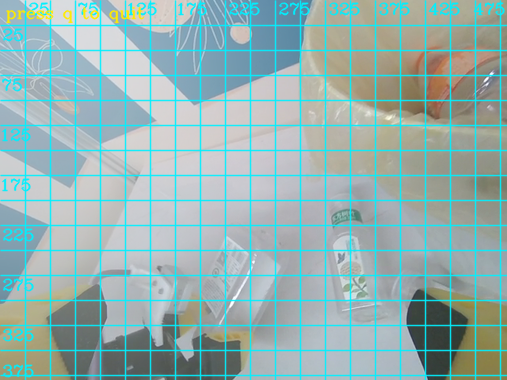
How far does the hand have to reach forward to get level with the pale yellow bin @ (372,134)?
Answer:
75 mm.
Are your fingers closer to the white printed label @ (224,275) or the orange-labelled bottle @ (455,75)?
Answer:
The orange-labelled bottle.
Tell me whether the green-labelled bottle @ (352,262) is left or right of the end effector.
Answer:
Right.
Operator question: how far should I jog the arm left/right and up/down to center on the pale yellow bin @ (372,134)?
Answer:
Right 55 mm and up 29 mm.
